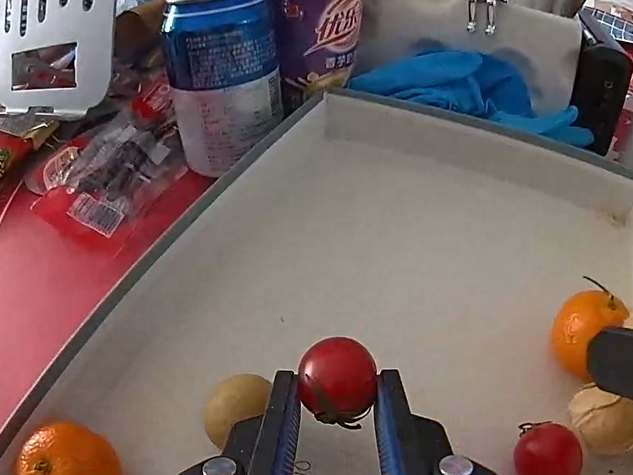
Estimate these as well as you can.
If the yellow-green fruit at pixel (232,407) were knocked directly away from the cherry tomato at pixel (337,377), would it slide toward the right or left edge of the picture?

Left.

Suppose this picture is shown in a mirrored, selfie-style preview. Does the orange at pixel (67,466) appear on the right or left side of the cherry tomato at pixel (337,377)?

Right.

If a printer prints this photo starting from its top edge, which of the orange at pixel (67,466) or the cherry tomato at pixel (337,377) gets printed first?

The cherry tomato.

If this photo were placed immediately to the right of another photo, would the orange at pixel (67,466) be closer to the join than to this photo's outer edge?

Yes.

